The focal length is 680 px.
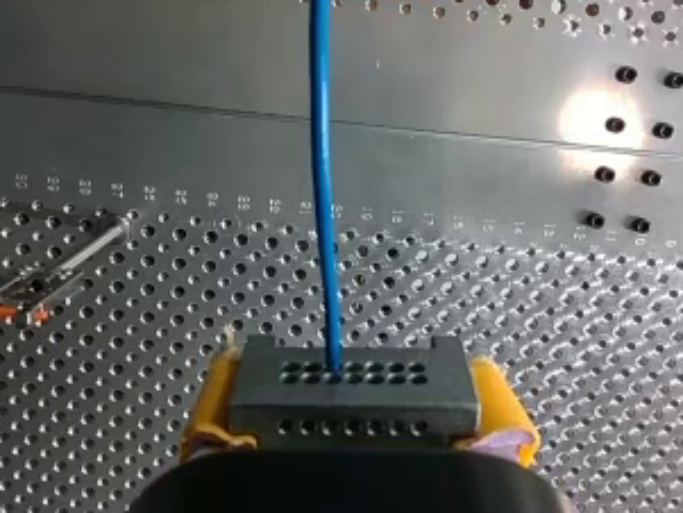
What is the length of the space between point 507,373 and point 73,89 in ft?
1.106

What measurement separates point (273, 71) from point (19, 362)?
262 mm

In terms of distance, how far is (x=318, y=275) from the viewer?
1.489ft

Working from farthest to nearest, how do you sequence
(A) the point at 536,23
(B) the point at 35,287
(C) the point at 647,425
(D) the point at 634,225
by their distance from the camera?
(C) the point at 647,425
(D) the point at 634,225
(A) the point at 536,23
(B) the point at 35,287

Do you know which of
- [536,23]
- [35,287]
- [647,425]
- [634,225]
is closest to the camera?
[35,287]

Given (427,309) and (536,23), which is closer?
(536,23)

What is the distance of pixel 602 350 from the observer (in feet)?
1.538

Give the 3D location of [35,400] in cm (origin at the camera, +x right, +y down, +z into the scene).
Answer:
(-21.3, 10.0, 47.6)

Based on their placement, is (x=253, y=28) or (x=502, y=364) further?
(x=502, y=364)

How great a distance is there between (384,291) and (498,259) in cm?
7.8

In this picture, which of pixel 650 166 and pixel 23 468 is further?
pixel 23 468

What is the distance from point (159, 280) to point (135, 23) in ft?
0.522

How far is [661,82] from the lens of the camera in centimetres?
42.1

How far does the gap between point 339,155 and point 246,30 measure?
92 mm

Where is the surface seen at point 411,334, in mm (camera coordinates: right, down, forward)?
(48, 54, 466)

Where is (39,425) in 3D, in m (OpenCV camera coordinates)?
(-0.213, 0.119, 0.482)

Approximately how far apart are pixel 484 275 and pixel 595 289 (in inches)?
2.97

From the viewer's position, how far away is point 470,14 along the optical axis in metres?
0.410

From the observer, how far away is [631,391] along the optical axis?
478 mm

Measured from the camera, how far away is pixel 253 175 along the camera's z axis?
0.436 meters

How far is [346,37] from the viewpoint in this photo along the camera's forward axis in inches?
16.28

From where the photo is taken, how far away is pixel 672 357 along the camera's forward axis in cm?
47.0

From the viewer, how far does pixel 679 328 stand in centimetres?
46.4
